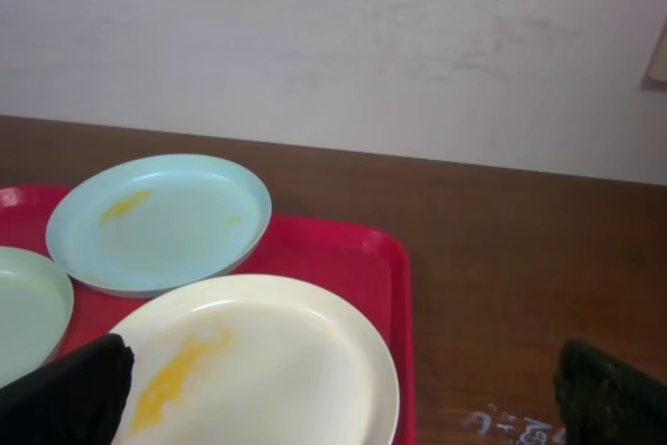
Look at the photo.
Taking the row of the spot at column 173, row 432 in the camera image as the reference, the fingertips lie above it.
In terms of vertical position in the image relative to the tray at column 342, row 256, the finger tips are further down.
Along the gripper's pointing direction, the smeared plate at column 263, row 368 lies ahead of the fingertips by 15 cm.
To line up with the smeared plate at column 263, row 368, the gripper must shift left.
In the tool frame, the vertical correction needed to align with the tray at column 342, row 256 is 15 cm down.
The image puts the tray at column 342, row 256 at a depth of 41 cm.
